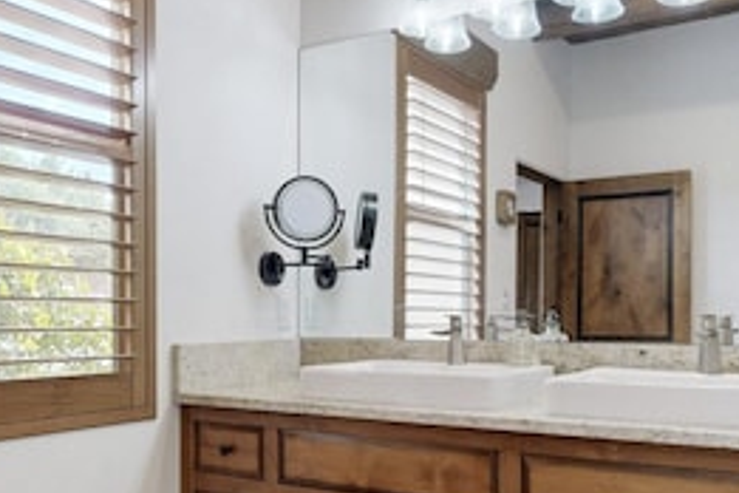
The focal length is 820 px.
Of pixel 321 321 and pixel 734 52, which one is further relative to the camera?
pixel 321 321

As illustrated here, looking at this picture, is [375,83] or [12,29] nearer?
[12,29]

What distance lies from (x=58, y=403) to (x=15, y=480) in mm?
213

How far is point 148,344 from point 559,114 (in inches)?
56.1

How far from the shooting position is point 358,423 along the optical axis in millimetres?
2111

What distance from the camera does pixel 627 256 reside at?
7.95ft

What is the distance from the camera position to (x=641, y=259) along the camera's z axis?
2.40 meters

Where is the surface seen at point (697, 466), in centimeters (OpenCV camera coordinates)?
(67, 45, 165)

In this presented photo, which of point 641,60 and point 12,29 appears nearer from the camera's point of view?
point 12,29

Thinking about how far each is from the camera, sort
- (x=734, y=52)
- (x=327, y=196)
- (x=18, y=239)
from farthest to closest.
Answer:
(x=327, y=196), (x=734, y=52), (x=18, y=239)

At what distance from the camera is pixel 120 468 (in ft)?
7.38

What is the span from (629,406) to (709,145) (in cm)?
94

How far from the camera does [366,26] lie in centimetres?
293

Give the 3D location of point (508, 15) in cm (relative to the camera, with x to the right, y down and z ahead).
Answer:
(44, -72, 264)

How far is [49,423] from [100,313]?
1.06ft

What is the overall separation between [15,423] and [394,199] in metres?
1.43

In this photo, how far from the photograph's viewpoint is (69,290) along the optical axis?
212 centimetres

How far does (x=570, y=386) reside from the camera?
1.92 m

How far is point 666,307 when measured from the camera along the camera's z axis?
2344mm

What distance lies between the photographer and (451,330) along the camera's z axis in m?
2.62

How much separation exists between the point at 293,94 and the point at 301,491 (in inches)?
57.6

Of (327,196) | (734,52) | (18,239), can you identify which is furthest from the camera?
(327,196)

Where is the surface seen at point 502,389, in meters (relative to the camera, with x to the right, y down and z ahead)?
(0.33, 0.36, 2.03)
